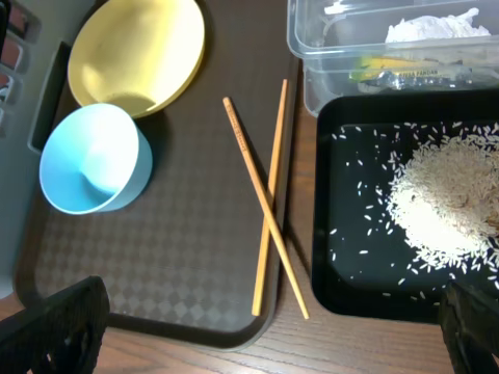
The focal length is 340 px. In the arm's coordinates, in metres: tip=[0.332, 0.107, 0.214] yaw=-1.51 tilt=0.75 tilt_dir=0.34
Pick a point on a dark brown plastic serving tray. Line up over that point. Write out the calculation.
Dark brown plastic serving tray: at (359, 290)
Going straight down, the gripper lands at: (331, 294)
Offset right in the image ~ 0.024 m
Offset up in the image ~ 0.004 m
Image right, in the arm's axes = (cos(yaw), sin(yaw)) = (cos(-1.51), sin(-1.51)) = (0.061, -0.998)
Image up, in the arm's axes = (-sin(yaw), cos(yaw)) = (0.998, 0.061)
Move = offset right * image right + offset up * image up = 0.024 * (0.061, -0.998) + 0.004 * (0.998, 0.061) = (0.005, -0.024) m
New position = tip + move = (0.332, 0.107) + (0.005, -0.024) = (0.337, 0.083) m
Distance to move = sqrt(0.005**2 + (-0.024)**2) = 0.025 m
Lined up to begin with (within 0.02 m)? 0.025 >= 0.02, so no
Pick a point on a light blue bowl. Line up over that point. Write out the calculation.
Light blue bowl: at (96, 169)
Going straight down, the gripper lands at: (331, 294)
Offset right in the image ~ -0.264 m
Offset up in the image ~ 0.133 m
Image right, in the arm's axes = (cos(yaw), sin(yaw)) = (cos(-1.51), sin(-1.51)) = (0.061, -0.998)
Image up, in the arm's axes = (-sin(yaw), cos(yaw)) = (0.998, 0.061)
Move = offset right * image right + offset up * image up = -0.264 * (0.061, -0.998) + 0.133 * (0.998, 0.061) = (0.117, 0.272) m
New position = tip + move = (0.332, 0.107) + (0.117, 0.272) = (0.449, 0.379) m
Distance to move = sqrt(0.117**2 + 0.272**2) = 0.296 m
Lined up to begin with (within 0.02 m)? 0.296 >= 0.02, so no
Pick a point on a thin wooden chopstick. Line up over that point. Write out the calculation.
Thin wooden chopstick: at (255, 178)
Going straight down, the gripper lands at: (331, 294)
Offset right in the image ~ -0.069 m
Offset up in the image ~ 0.108 m
Image right, in the arm's axes = (cos(yaw), sin(yaw)) = (cos(-1.51), sin(-1.51)) = (0.061, -0.998)
Image up, in the arm's axes = (-sin(yaw), cos(yaw)) = (0.998, 0.061)
Move = offset right * image right + offset up * image up = -0.069 * (0.061, -0.998) + 0.108 * (0.998, 0.061) = (0.104, 0.075) m
New position = tip + move = (0.332, 0.107) + (0.104, 0.075) = (0.436, 0.182) m
Distance to move = sqrt(0.104**2 + 0.075**2) = 0.128 m
Lined up to begin with (within 0.02 m)? 0.128 >= 0.02, so no
